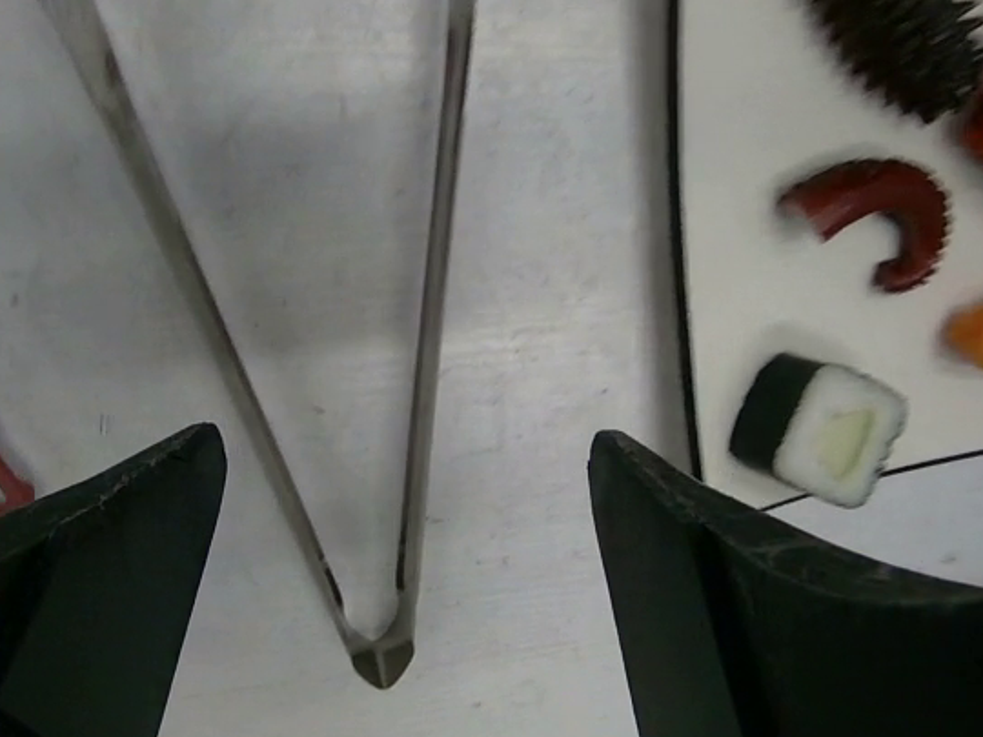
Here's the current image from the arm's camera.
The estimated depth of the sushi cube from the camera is 22 cm.
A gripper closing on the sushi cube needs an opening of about 5 cm.
